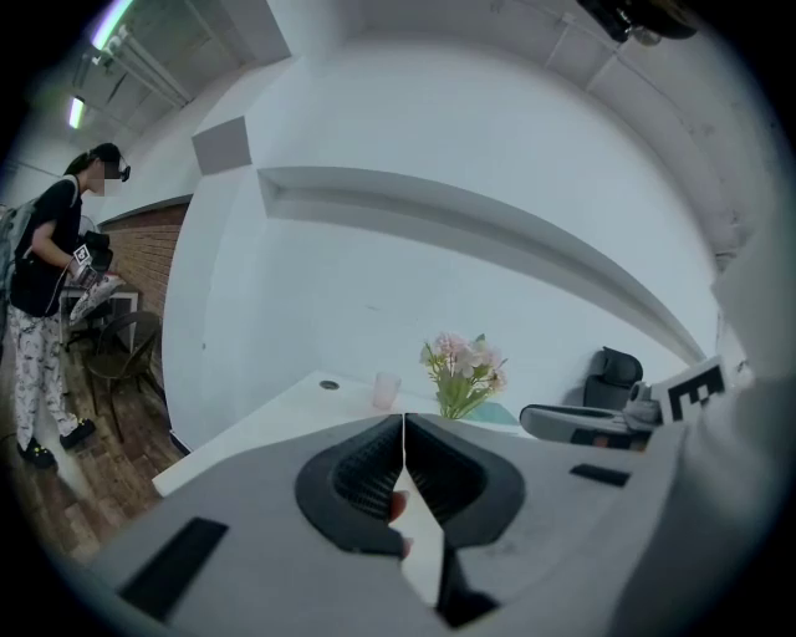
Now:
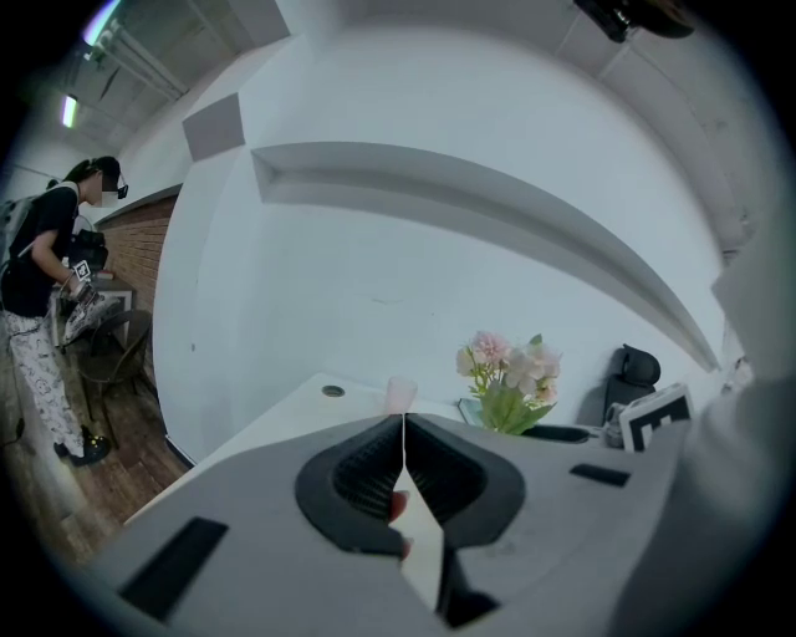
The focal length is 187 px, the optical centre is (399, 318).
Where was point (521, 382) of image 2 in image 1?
[464, 369]
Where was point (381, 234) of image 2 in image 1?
[372, 249]
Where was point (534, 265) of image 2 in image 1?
[510, 275]
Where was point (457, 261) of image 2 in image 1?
[438, 273]
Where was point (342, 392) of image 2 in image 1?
[337, 386]
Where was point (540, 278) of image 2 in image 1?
[516, 286]
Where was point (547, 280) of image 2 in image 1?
[523, 289]
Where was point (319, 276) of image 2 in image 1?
[318, 285]
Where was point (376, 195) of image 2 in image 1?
[368, 214]
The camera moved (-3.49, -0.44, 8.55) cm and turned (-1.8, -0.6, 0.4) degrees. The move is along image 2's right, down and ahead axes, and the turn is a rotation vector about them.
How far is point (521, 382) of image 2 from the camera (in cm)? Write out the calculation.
In image 1: (464, 369)
Lens distortion: too large to triangulate
Depth by eye ≈ 17.9 cm
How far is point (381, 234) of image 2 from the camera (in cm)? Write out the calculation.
In image 1: (372, 249)
Lens distortion: small
Without the rotation = (372, 249) rotated by (1.8, 0.6, -0.4) degrees = (373, 243)
Disparity in y = 243 - 234 = 9 px, too small to triangulate
Depth by eye ≈ 58.4 cm
